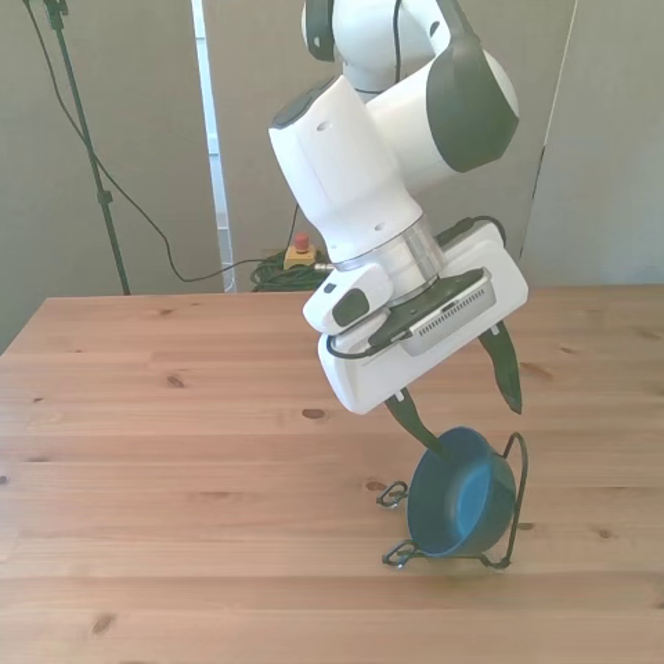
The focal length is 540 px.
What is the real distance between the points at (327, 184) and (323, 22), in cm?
44.8
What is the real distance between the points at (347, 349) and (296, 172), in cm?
15.0
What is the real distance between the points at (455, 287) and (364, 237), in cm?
10.5
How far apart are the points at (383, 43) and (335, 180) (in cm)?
27.6
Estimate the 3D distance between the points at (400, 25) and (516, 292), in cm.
30.5
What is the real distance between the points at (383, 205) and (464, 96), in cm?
10.5
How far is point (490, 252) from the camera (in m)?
0.474
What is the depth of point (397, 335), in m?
0.470
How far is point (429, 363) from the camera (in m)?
0.479
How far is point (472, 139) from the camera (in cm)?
43.3
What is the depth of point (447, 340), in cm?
47.9
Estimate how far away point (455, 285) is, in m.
0.475
